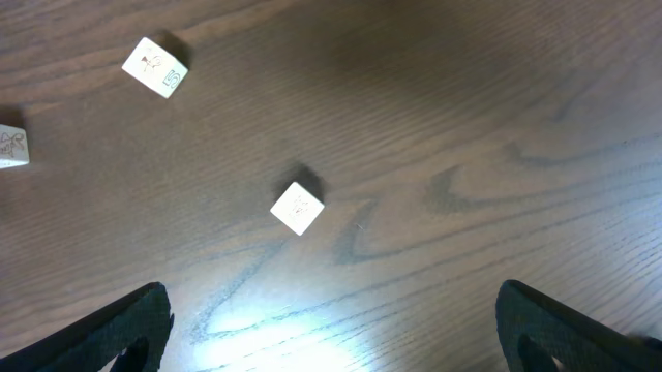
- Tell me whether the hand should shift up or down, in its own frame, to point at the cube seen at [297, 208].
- Down
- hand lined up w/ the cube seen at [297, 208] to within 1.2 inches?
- No
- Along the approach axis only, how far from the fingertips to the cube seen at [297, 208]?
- About 15.4 centimeters
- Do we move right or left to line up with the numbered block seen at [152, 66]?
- Left
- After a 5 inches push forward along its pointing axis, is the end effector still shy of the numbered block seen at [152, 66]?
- Yes
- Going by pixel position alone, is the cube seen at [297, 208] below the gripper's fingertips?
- No
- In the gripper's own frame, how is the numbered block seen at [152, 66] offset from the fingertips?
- 13.6 centimeters left, 4.7 centimeters up and 19.7 centimeters forward
